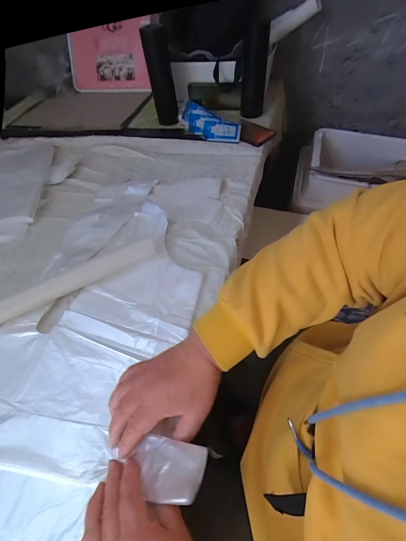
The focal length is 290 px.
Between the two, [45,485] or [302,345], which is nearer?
[45,485]

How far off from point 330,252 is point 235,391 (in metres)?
0.309

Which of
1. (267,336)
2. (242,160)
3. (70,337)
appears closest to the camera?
(267,336)

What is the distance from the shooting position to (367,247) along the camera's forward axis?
0.876 ft

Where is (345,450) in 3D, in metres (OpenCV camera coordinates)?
(0.107, 0.135, 0.219)

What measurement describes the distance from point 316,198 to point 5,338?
84.9 cm

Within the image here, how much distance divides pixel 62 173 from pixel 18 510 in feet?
2.079

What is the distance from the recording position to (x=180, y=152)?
0.722 m

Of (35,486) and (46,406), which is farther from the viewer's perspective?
(46,406)

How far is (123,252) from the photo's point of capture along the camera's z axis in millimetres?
534

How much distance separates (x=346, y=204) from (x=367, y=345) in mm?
150

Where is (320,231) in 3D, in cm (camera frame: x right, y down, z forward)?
(12.4, -4.1, 30.8)

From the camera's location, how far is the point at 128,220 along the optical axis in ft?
1.946

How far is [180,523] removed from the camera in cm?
28.6

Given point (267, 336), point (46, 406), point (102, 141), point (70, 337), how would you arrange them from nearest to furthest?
point (267, 336) → point (46, 406) → point (70, 337) → point (102, 141)

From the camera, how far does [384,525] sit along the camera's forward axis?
0.170 meters

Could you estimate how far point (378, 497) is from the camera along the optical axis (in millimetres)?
179

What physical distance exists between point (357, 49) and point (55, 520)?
1097mm

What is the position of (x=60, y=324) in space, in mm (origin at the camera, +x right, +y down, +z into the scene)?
(-224, 84, 460)

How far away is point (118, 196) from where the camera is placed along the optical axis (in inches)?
25.10

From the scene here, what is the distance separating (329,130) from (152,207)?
695mm

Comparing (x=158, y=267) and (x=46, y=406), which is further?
(x=158, y=267)

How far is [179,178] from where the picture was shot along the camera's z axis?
0.669 metres
